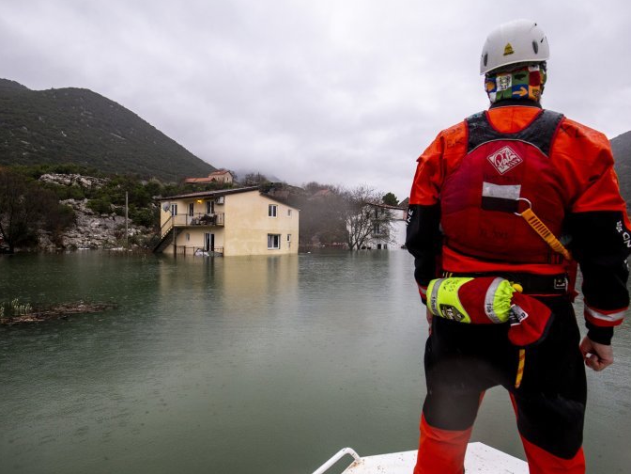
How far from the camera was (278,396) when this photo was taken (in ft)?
9.36

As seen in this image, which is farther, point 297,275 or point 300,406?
point 297,275

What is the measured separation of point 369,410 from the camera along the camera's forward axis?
8.67 ft

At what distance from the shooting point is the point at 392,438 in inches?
89.1

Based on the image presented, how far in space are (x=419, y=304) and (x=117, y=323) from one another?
4.95 m

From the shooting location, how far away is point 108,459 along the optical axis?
6.59ft

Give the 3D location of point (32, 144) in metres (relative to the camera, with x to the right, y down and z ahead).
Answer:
(-35.96, -11.71, 47.26)

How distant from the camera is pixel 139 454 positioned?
6.74 ft

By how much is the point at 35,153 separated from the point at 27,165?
5.21 metres

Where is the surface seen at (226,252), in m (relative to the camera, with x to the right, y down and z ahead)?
(-5.22, 0.93, 21.84)

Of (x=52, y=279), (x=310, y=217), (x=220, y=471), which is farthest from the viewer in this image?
(x=310, y=217)

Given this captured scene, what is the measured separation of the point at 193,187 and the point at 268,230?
20733mm

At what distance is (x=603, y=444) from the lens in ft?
7.29

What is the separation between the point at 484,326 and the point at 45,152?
59.1 meters

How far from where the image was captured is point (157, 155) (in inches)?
2678

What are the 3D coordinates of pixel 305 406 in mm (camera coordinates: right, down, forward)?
(-72, 1238, 2684)

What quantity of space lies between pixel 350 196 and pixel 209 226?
16849mm

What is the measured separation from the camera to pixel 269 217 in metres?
23.9

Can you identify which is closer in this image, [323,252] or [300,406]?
[300,406]

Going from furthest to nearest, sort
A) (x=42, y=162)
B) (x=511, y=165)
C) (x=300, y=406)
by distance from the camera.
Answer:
1. (x=42, y=162)
2. (x=300, y=406)
3. (x=511, y=165)

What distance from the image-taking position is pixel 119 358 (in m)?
3.67

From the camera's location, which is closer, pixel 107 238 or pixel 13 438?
pixel 13 438

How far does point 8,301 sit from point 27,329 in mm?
2300
